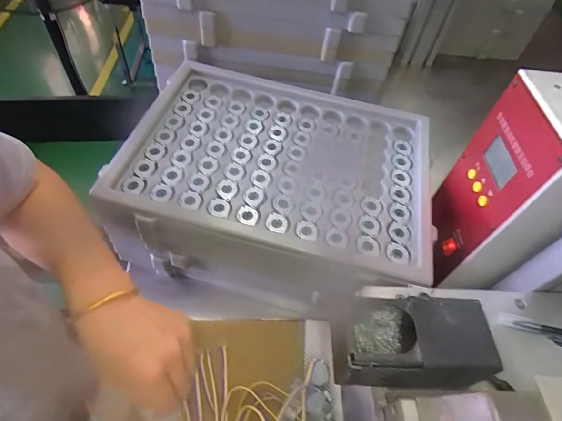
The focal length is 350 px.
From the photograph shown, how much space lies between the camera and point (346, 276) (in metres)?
0.394

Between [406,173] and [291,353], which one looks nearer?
[291,353]

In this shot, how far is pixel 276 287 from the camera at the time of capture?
46.5cm

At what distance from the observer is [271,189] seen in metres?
0.443

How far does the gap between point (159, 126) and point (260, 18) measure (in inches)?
8.77

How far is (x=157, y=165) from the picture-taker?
0.448 metres

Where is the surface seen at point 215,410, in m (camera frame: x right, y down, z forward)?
(-0.071, 0.215, 0.376)

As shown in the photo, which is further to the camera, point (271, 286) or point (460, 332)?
point (271, 286)

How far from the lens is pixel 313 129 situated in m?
0.523

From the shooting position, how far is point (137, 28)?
2093 millimetres

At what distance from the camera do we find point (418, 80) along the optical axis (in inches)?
36.86

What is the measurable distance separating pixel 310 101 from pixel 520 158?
12.07 inches

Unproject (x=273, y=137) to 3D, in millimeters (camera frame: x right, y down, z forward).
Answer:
(-11, -104, 498)

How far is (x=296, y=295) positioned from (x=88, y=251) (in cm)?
25.7

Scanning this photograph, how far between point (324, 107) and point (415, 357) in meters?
0.402

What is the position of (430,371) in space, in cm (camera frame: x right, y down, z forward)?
(10.7, 11.5, 25.1)

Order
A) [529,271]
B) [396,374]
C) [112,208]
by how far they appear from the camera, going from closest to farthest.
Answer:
[396,374] < [529,271] < [112,208]

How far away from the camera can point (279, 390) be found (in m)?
0.380

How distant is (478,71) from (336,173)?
0.691m

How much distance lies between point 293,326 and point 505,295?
0.232m

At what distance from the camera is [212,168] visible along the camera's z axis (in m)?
0.453

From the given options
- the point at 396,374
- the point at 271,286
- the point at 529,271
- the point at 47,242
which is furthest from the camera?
the point at 271,286

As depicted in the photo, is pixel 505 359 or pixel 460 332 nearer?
pixel 460 332
